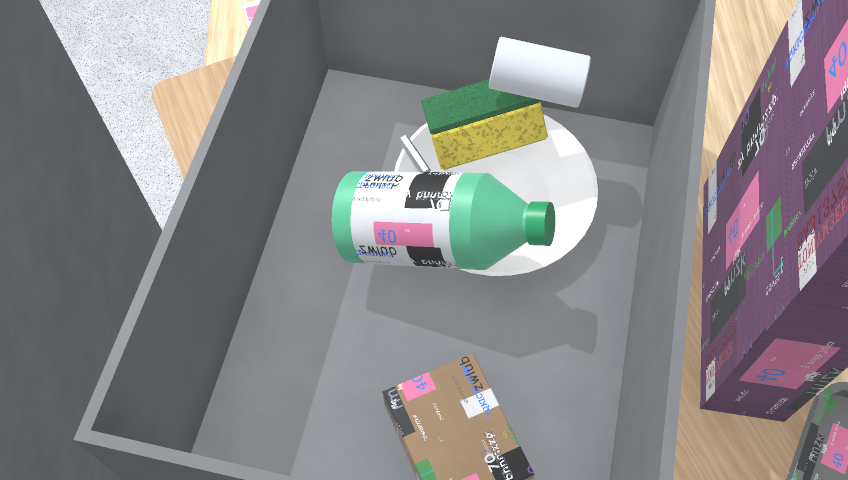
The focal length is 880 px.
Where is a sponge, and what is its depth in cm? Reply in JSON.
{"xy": [481, 123], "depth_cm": 65.9}
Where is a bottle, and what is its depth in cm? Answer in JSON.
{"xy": [434, 219], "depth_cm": 59.3}
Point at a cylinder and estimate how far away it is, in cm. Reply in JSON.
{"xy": [539, 72], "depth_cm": 62.4}
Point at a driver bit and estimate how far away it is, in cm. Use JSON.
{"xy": [414, 154], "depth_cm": 70.2}
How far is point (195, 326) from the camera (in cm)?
57.5
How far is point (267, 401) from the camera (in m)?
0.63
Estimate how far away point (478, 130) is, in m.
0.66
